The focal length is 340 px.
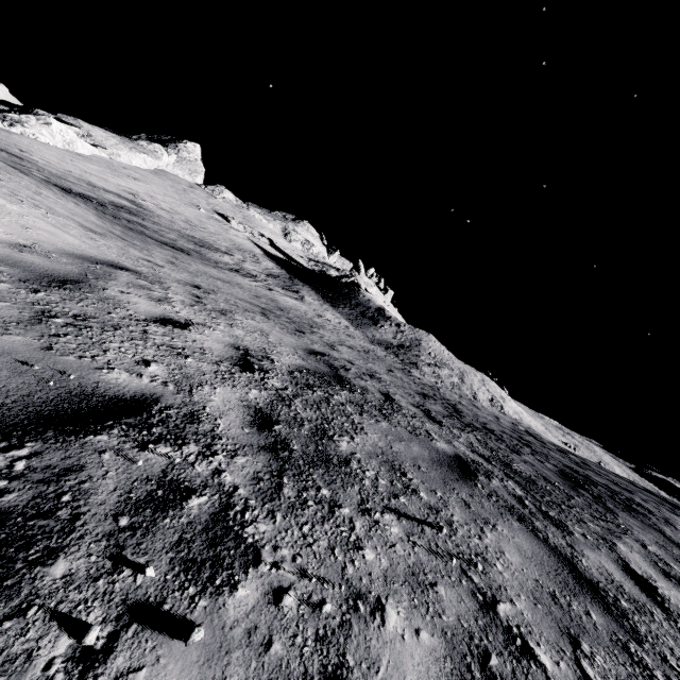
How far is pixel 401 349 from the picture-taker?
22.6 m

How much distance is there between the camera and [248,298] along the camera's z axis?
1163 cm

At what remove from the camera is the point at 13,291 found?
2.94 m

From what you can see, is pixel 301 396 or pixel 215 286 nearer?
pixel 301 396

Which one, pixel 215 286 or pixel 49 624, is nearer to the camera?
pixel 49 624

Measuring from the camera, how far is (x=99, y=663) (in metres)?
1.02

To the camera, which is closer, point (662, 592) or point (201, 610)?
point (201, 610)

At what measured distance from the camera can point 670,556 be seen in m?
4.65

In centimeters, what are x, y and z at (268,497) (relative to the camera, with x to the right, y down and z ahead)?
(-44, 98, 211)

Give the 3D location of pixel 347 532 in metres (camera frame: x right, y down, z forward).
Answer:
(0.05, 1.20, 2.12)

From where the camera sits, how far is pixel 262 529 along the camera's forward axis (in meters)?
1.83

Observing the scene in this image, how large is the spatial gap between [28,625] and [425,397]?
363 inches

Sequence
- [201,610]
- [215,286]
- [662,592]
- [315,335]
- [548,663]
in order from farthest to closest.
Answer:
[315,335], [215,286], [662,592], [548,663], [201,610]

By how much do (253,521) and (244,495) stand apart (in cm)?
20

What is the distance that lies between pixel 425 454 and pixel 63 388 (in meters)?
3.67

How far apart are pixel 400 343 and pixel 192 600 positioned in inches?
910

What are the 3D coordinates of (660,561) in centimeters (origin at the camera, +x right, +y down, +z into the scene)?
(401, 277, 425)

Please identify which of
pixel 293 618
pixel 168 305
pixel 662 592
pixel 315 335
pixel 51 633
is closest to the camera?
pixel 51 633

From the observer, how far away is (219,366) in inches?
148

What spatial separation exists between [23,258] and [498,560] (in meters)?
5.50

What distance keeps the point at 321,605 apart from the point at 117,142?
43.1m

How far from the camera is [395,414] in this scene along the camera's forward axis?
545 centimetres

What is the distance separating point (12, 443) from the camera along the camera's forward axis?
157cm
